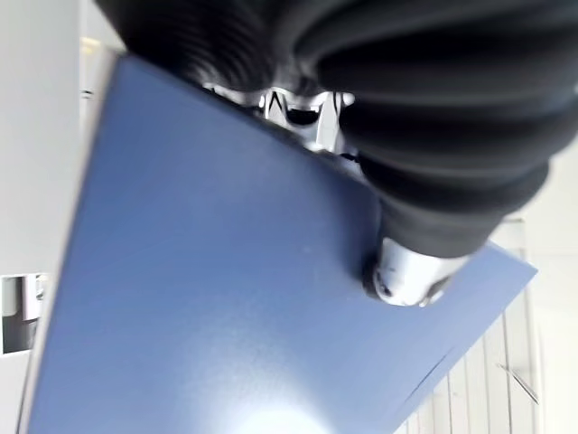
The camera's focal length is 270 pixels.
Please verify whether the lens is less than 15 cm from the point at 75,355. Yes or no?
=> yes
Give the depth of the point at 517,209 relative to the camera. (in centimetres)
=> Around 5.2 cm.
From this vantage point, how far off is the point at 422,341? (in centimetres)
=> 13.3 cm, roughly.
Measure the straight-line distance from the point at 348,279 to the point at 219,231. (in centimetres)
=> Close to 4.8 cm.
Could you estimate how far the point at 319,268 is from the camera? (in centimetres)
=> The camera is 8.6 cm from the point at 319,268.
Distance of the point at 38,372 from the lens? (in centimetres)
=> That's 7.1 cm.
